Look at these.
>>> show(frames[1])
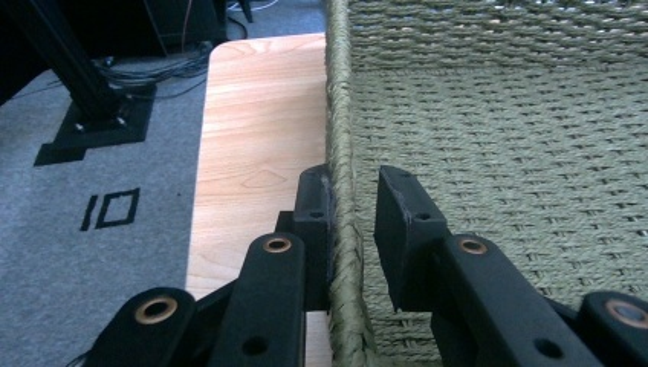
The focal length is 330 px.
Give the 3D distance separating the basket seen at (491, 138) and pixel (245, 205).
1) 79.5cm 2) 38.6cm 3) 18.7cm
3)
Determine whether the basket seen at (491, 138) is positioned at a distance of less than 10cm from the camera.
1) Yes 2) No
2)
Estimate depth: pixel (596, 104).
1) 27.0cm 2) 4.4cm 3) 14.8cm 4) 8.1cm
1)
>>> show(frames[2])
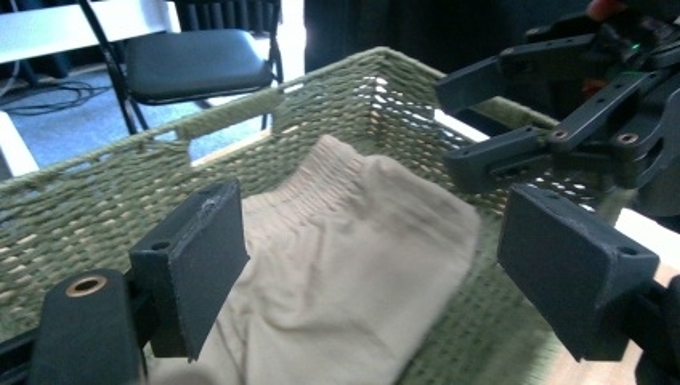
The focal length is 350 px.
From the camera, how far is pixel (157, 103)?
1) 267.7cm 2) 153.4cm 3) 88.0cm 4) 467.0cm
3)
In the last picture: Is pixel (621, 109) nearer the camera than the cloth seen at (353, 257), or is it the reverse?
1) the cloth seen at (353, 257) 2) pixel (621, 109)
2)
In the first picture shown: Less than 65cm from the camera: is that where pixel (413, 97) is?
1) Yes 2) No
1)
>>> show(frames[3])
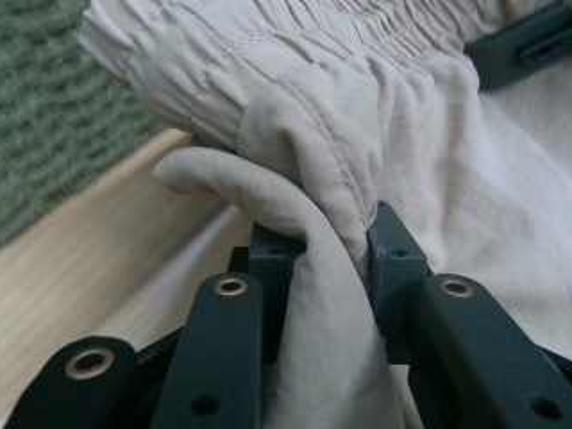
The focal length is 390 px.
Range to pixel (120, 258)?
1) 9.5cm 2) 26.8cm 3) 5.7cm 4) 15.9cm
4)
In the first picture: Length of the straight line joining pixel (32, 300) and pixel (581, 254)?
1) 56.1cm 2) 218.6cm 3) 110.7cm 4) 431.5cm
3)
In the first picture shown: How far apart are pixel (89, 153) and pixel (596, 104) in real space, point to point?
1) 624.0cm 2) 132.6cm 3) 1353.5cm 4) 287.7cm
2)
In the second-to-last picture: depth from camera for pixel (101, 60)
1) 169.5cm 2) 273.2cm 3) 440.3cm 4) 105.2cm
1)
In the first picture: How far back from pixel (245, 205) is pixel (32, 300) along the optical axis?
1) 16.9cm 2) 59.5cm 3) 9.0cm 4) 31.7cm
2)
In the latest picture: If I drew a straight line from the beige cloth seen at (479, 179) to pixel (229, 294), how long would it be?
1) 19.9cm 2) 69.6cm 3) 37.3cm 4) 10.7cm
4)
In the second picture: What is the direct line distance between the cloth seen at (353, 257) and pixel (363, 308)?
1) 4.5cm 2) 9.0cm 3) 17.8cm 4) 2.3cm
1)
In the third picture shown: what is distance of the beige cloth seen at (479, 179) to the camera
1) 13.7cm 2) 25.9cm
1)
